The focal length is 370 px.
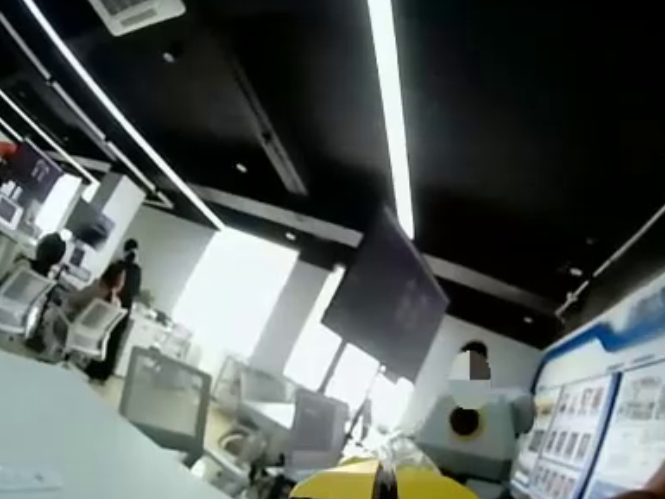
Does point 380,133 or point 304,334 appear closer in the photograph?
point 380,133

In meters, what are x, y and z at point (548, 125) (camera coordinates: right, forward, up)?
(1.313, 1.922, 0.835)

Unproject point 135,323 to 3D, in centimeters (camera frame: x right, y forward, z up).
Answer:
(-222.3, 359.4, -73.9)

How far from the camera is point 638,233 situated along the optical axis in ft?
5.964

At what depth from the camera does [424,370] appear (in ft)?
13.728

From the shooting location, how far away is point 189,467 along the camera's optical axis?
1.354 m

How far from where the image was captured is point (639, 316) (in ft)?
5.847

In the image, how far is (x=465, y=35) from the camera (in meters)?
1.678

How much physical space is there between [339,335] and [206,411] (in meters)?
0.979

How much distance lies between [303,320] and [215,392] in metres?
1.545

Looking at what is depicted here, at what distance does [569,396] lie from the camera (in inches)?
96.18

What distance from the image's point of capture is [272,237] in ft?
17.994

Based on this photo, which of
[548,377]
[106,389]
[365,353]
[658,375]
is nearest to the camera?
[365,353]

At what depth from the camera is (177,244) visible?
5878mm

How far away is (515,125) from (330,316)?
1966 millimetres

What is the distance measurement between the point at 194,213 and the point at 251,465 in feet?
15.274

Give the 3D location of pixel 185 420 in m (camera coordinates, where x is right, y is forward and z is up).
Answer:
(-0.660, 1.363, -0.703)

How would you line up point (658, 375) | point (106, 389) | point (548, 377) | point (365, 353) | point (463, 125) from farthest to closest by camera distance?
1. point (548, 377)
2. point (106, 389)
3. point (463, 125)
4. point (658, 375)
5. point (365, 353)

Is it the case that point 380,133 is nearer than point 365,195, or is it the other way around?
point 380,133

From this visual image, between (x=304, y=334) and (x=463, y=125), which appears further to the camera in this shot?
(x=304, y=334)

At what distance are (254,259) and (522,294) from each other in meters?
3.779

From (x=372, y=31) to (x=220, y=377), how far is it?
4.277 m

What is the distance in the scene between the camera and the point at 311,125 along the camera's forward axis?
3.110 metres
